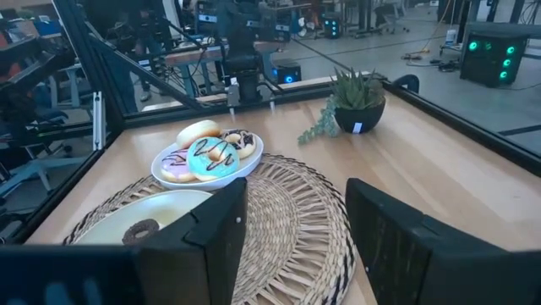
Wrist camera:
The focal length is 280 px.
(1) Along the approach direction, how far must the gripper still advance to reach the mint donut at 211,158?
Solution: 30.0 centimeters
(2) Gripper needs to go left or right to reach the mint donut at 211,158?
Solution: Left
